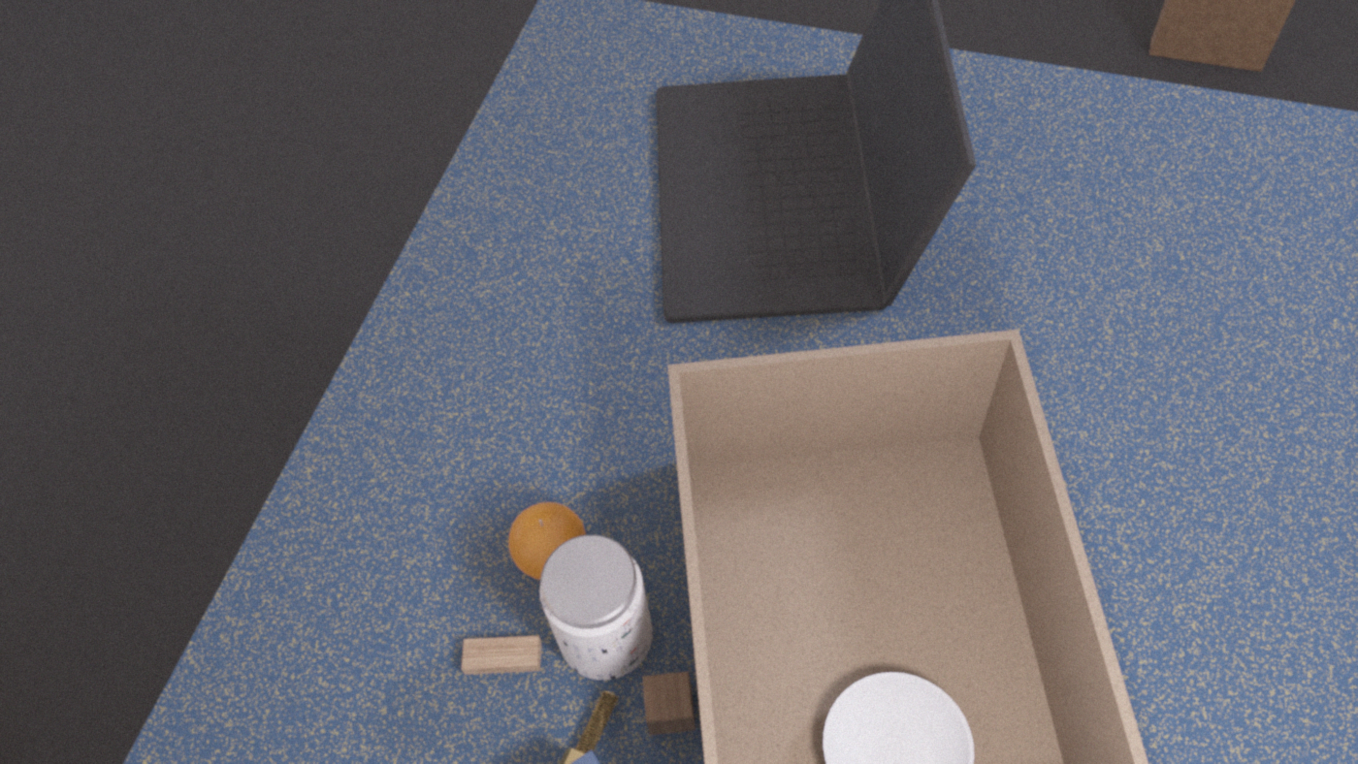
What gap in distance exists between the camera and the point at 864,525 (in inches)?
42.27

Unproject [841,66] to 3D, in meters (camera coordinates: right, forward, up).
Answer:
(0.199, 1.410, 0.386)

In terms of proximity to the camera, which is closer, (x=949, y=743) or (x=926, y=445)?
(x=949, y=743)

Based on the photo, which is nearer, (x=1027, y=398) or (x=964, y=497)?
(x=1027, y=398)

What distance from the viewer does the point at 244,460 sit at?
2106 mm

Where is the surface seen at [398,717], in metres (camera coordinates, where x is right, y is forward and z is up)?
(-0.244, 1.003, -0.293)

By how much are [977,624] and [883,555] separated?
102 millimetres

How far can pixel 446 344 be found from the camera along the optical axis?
121.7 centimetres

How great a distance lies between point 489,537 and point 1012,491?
0.483 meters

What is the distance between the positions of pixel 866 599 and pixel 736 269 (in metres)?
0.389

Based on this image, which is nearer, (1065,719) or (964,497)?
(1065,719)

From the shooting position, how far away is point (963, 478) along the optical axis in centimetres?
109.4

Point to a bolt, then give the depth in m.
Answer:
(593,728), 0.970 m

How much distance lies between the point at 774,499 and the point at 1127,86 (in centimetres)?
69.3

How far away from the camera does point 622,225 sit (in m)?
1.292

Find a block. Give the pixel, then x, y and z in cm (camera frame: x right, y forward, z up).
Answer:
(501, 654), at (-15.6, 101.2, -24.0)

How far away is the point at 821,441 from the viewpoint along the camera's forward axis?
109.7 cm

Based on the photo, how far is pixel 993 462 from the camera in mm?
1071

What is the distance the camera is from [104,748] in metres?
1.831
